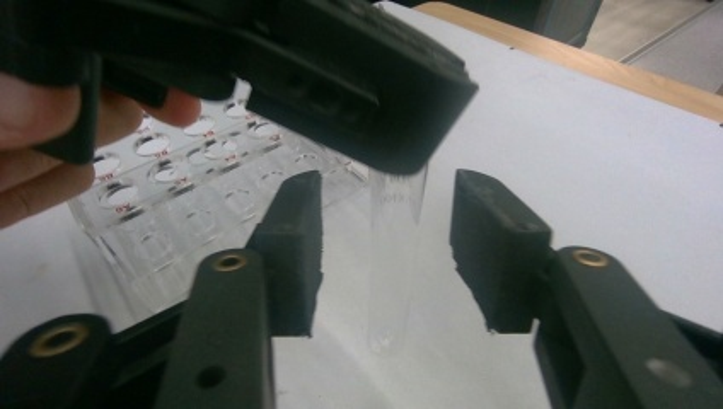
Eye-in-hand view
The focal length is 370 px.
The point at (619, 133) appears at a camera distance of 0.299 m.
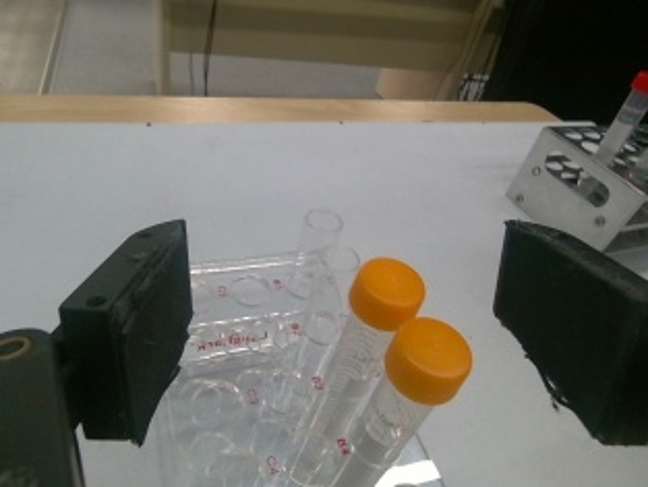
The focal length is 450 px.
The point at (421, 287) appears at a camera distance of 0.135 m.
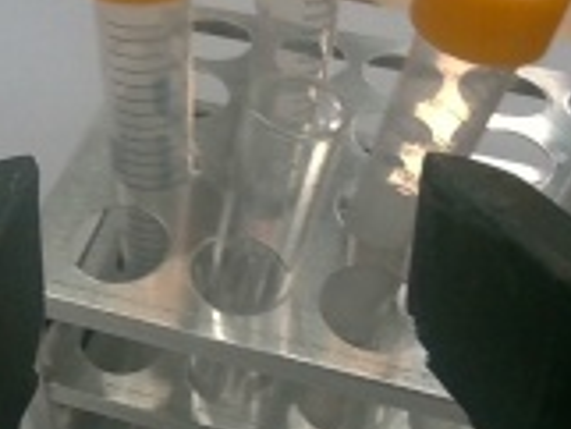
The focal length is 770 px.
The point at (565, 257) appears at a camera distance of 0.082 m.
